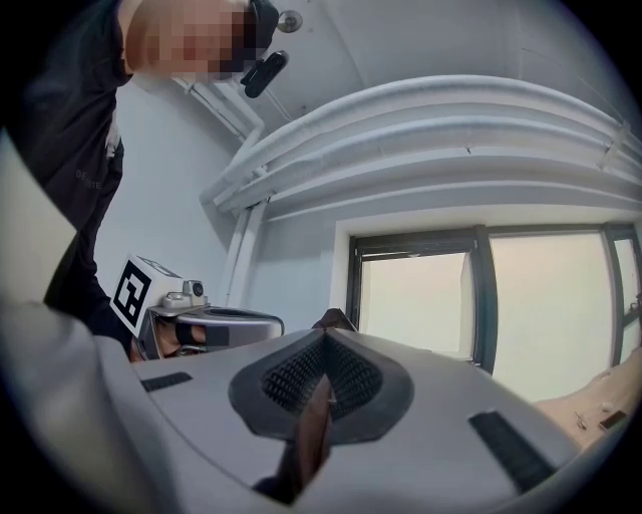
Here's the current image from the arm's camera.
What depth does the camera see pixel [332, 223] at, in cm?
roughly 93.5 cm
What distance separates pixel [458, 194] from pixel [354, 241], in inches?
roughly 28.3 in
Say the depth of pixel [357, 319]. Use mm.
roughly 957 mm
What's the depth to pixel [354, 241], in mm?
roughly 1099 mm
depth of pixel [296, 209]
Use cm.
roughly 114.9 cm
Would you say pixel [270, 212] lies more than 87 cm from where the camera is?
yes
